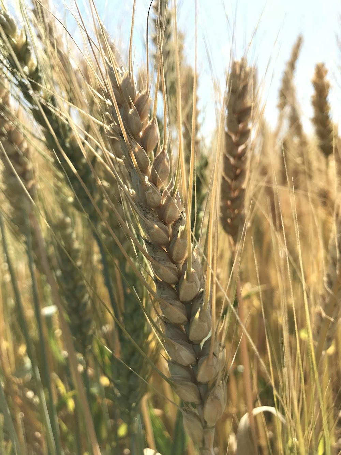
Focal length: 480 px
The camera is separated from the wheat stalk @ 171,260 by 11.5 centimetres.
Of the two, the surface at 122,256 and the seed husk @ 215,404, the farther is the surface at 122,256.
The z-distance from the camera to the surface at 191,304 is 11.6 centimetres.
